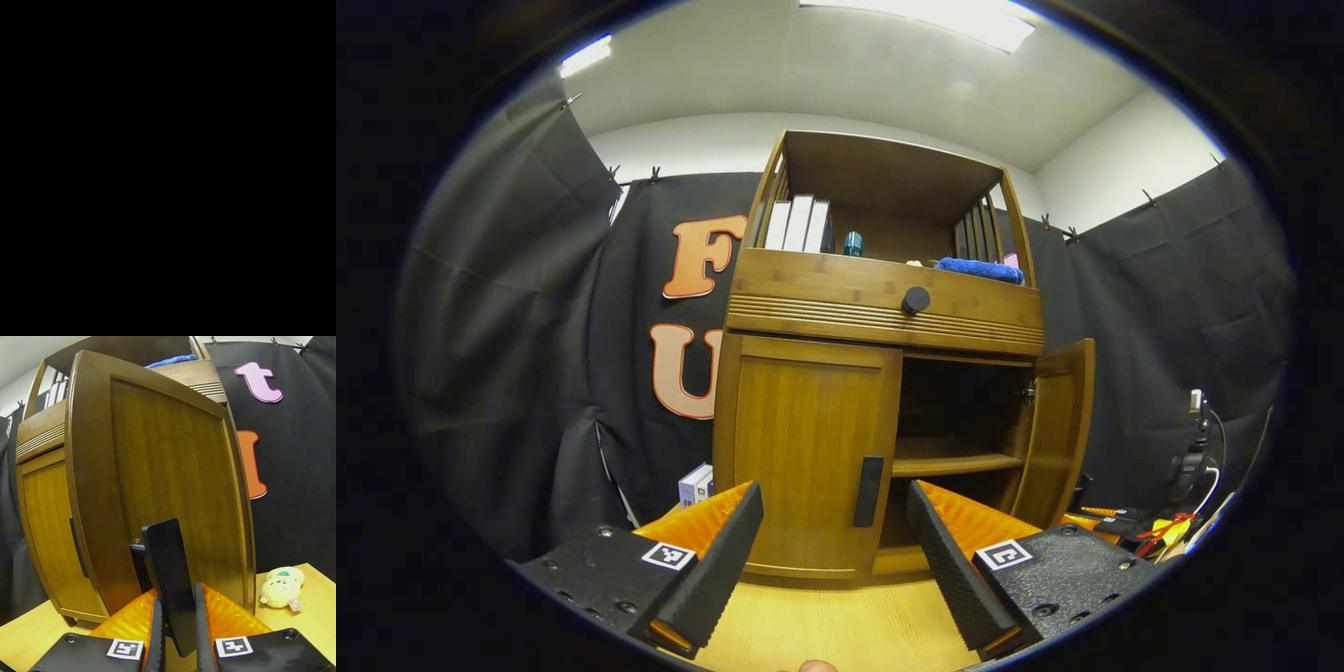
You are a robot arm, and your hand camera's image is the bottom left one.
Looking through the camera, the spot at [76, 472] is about 11.8cm away.
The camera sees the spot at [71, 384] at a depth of 11.3cm.
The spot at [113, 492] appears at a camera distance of 14.2cm.
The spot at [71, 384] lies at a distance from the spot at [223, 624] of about 21.1cm.
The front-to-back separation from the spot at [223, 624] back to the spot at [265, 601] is 57.9cm.
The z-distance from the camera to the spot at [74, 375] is 11.2cm.
